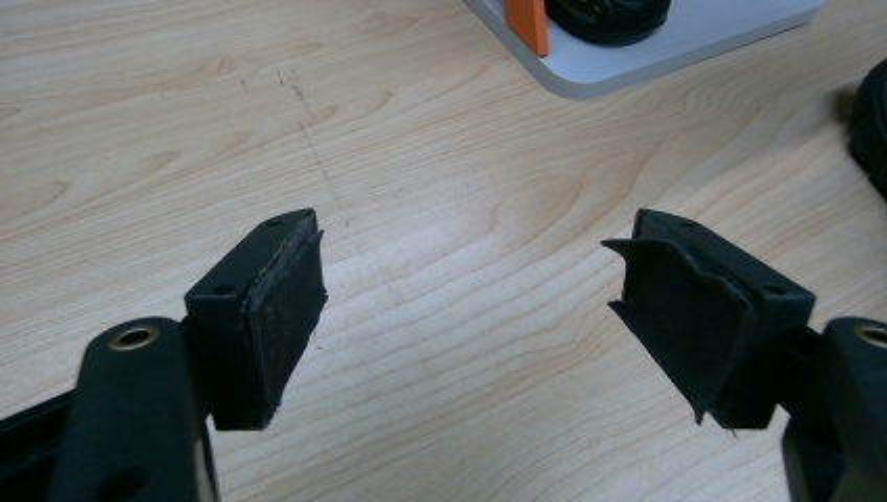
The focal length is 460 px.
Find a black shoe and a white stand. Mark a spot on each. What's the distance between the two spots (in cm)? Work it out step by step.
Black shoe: at (595, 24), depth ≈ 27.7 cm
White stand: at (582, 70), depth ≈ 27.0 cm
Gap across the image ≈ 3.3 cm
Depth gap = 27.7 - 27.0 = 0.7 cm
Distance = √(gap across the image² + depth gap²) = √(3.3² + 0.7²) = 3.4 cm
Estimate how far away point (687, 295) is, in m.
0.086
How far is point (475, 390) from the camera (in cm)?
17.6
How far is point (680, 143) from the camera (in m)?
0.257
